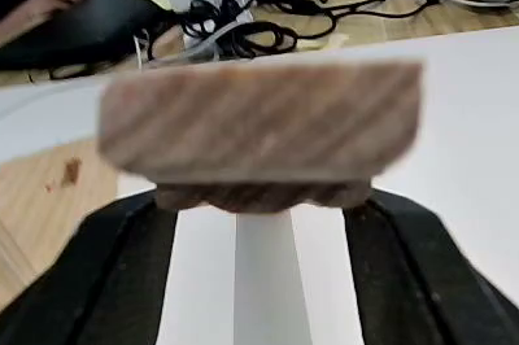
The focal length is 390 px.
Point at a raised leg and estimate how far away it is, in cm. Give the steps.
Position in the image: (261, 119)
Edge pixels: (97, 139), (415, 135)
Apparent span = √((415 − 97)² + (139 − 135)²) = 318 px
Physical span ≈ 5.2 cm
Distance = focal length × physical span / apparent span = 390 × 5.2 / 318 = 6.4 cm
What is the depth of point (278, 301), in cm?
20.8
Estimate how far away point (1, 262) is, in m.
0.154
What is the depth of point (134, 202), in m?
0.081
